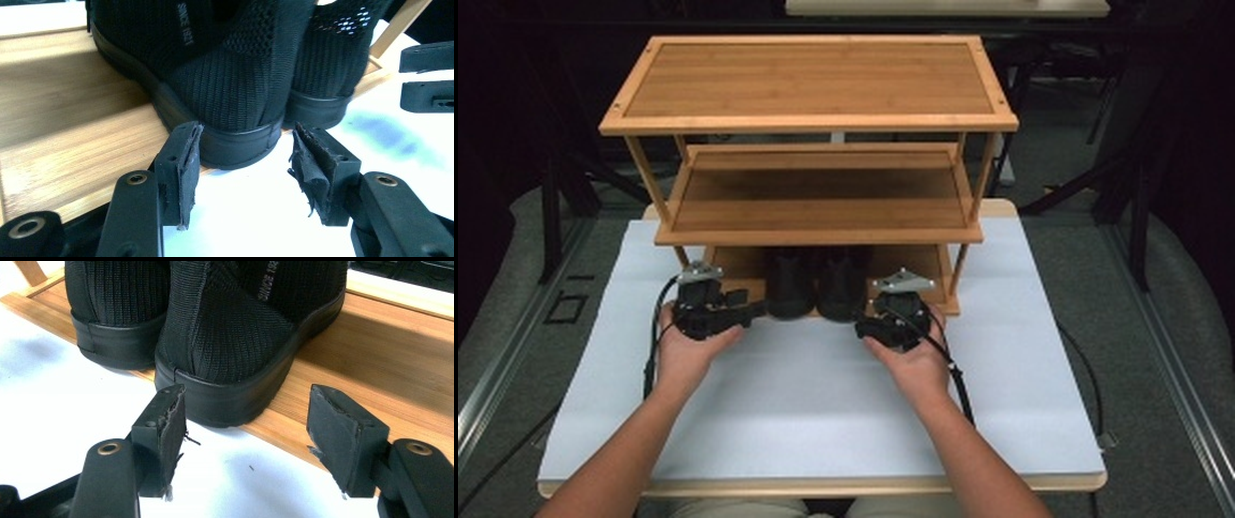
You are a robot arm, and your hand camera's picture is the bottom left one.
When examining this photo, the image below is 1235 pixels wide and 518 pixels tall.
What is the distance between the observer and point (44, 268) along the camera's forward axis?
316mm

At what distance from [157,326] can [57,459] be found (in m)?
0.116

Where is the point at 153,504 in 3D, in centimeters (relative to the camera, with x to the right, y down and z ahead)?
(-4.5, 7.0, 14.9)

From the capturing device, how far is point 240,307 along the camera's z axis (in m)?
0.139

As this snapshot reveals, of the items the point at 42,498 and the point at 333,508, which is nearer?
the point at 42,498

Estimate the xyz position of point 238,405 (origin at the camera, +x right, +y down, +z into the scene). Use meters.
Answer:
(0.007, 0.010, 0.152)

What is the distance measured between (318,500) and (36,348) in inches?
10.61

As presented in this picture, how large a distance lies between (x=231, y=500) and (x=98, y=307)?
0.500ft

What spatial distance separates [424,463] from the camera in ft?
0.201

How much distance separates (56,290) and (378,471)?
343 mm

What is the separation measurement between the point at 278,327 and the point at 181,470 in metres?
0.112

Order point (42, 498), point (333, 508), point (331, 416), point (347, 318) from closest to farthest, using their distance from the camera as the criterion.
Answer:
point (42, 498)
point (331, 416)
point (333, 508)
point (347, 318)

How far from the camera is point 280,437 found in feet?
0.546

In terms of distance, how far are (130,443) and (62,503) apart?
0.071ft

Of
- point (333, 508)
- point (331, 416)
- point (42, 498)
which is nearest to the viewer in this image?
point (42, 498)

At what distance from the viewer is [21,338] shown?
0.780 ft

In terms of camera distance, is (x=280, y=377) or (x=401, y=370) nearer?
(x=280, y=377)

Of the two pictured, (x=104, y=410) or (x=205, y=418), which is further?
(x=104, y=410)

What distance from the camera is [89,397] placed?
0.195 meters

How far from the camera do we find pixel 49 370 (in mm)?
212

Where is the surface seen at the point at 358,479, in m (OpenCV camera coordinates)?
(0.040, 0.028, 0.076)

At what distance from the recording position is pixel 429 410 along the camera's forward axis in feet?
0.602

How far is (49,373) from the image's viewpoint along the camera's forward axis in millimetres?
211
